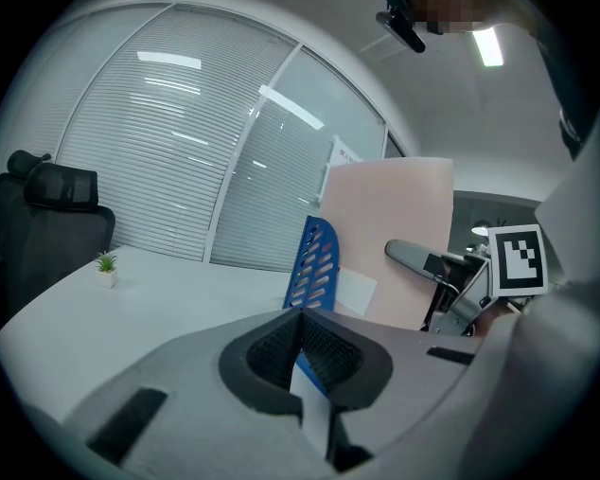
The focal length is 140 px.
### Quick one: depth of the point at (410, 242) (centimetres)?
It's about 14.5 centimetres away.

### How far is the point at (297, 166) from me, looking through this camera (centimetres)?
77.6 centimetres from the camera.

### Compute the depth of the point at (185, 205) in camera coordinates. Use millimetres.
Close to 542 millimetres.

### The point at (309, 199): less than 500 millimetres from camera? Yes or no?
no

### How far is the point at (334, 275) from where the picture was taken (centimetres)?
The depth is 22.8 centimetres.

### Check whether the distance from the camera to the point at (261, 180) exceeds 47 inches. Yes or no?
no

